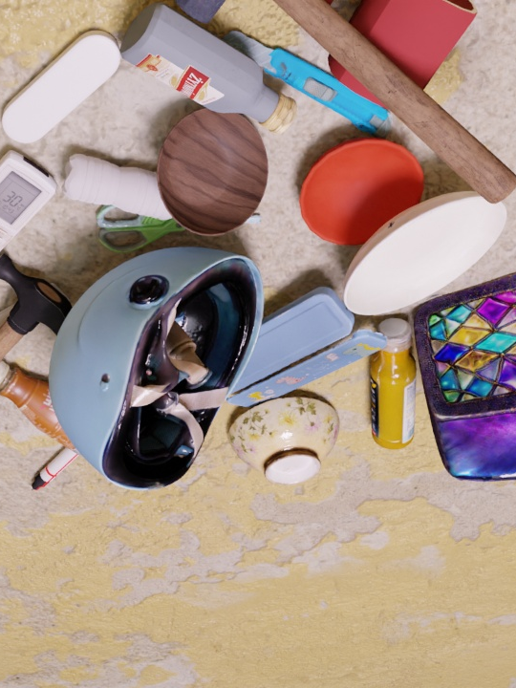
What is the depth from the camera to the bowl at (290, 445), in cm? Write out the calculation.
Edge pixels: (228, 433), (338, 433)
Real size across the line of sight ≈ 13.9 cm
Size in the image = 338 - 228 = 110 px
Focal length ≈ 880 px
Distance = focal length * real size / size in the image = 880 * 13.9 / 110 = 111.2 cm
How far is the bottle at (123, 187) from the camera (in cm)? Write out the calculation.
Edge pixels: (63, 189), (170, 214)
Real size across the line of sight ≈ 10.8 cm
Size in the image = sqrt((170 - 63)^2 + (214 - 189)^2) = 110 px
Distance = focal length * real size / size in the image = 880 * 10.8 / 110 = 86.4 cm
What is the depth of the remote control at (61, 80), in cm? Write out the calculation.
Edge pixels: (7, 136), (114, 38)
Real size across the line of sight ≈ 13.4 cm
Size in the image = sqrt((114 - 7)^2 + (136 - 38)^2) = 145 px
Distance = focal length * real size / size in the image = 880 * 13.4 / 145 = 81.3 cm
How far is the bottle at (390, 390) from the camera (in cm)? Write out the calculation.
Edge pixels: (393, 317), (393, 448)
Real size across the line of sight ≈ 15.9 cm
Size in the image = 448 - 317 = 131 px
Distance = focal length * real size / size in the image = 880 * 15.9 / 131 = 106.8 cm
